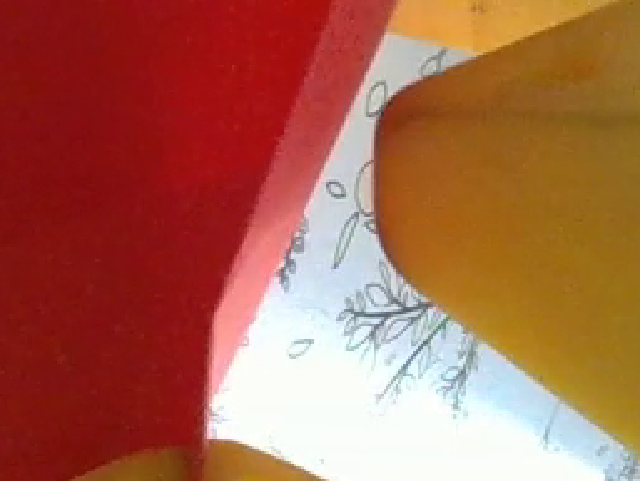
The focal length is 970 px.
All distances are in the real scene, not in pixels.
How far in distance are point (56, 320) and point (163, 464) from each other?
0.019 m

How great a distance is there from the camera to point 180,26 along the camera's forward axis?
9.1 centimetres

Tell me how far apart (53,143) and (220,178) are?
17 millimetres

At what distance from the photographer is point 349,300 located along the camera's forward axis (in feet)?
0.511

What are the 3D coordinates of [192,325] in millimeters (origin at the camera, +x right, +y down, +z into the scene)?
(-13, 8, 97)

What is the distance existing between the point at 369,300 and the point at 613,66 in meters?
0.099

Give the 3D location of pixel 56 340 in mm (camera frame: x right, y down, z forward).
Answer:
(-26, 10, 96)

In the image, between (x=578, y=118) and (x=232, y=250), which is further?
(x=232, y=250)

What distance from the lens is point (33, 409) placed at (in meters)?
0.096

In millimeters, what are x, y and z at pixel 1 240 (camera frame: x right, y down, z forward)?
(-32, 0, 93)

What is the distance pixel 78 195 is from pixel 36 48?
0.015m

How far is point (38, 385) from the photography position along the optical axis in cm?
9.6

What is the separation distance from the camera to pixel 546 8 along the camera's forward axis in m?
0.128

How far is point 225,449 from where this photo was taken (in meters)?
0.090

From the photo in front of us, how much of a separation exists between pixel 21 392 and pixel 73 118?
2.8 centimetres

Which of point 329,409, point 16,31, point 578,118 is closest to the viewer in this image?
point 578,118

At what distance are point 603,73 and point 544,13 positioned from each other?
68 mm

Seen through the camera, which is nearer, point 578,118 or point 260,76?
point 578,118

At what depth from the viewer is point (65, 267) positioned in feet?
0.313

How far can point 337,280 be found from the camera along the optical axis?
153 mm

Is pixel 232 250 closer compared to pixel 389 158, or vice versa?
pixel 389 158

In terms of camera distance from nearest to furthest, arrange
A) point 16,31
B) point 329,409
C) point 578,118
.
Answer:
point 578,118, point 16,31, point 329,409

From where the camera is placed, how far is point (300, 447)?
5.96 inches
